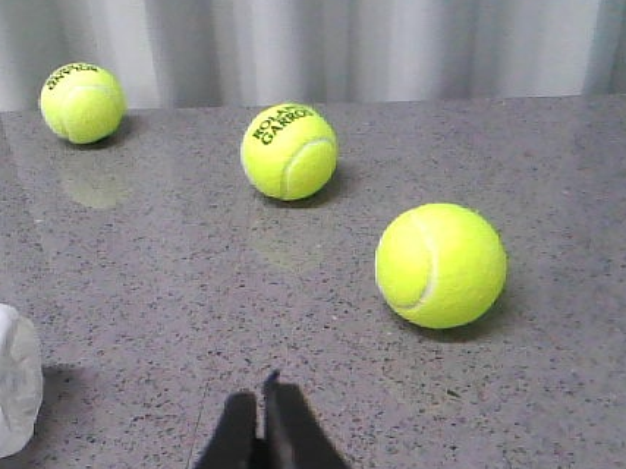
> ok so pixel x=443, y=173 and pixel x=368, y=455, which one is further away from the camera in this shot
Seen from the camera, of pixel x=443, y=173 and pixel x=368, y=455 the further one is pixel x=443, y=173.
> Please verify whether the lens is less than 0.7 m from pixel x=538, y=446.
Yes.
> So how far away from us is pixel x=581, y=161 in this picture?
The camera depth at pixel x=581, y=161 is 0.549 m.
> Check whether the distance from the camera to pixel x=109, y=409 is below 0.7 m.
Yes.
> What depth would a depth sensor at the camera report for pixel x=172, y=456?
The photo places pixel x=172, y=456 at a depth of 0.330 m.
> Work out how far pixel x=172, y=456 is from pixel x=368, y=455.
Straight-line distance, pixel x=172, y=456 to pixel x=368, y=455: 0.090 m.
